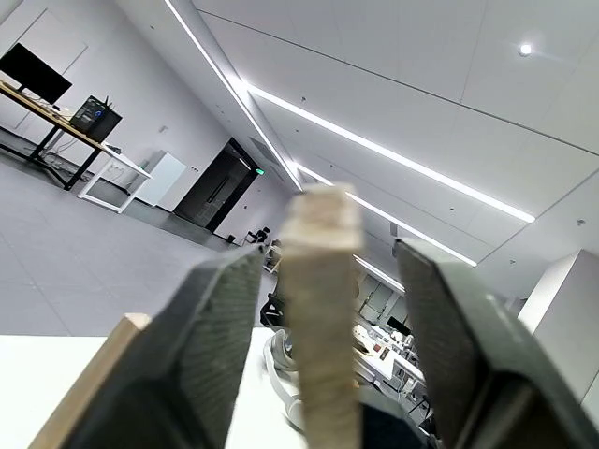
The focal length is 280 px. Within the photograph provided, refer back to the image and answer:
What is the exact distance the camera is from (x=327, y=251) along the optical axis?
0.087m

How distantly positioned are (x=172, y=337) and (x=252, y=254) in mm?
42

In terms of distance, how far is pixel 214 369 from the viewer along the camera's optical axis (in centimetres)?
6.7

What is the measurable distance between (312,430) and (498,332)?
70 mm

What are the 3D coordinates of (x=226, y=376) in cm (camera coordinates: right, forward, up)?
(-2.1, 7.2, -3.5)

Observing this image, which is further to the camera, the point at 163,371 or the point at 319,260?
the point at 319,260

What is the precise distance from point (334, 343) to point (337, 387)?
0.57 inches

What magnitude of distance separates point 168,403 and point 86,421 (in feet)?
0.040

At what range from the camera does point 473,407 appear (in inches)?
2.41

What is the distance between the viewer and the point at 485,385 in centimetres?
5.7

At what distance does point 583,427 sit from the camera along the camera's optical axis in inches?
1.72

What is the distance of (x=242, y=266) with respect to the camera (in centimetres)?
8.6

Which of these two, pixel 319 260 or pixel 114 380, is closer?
pixel 114 380

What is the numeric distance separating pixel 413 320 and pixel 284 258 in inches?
1.85

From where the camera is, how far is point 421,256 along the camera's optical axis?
0.083m

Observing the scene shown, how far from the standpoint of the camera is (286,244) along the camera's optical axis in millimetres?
89

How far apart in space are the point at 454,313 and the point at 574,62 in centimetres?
218.2

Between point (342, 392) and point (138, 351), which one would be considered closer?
point (138, 351)

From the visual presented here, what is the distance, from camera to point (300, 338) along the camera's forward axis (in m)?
0.091

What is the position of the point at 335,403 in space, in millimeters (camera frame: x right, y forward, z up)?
(9, 93, -54)

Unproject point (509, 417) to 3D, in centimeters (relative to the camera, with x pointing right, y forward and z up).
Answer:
(3.9, 5.5, -3.5)
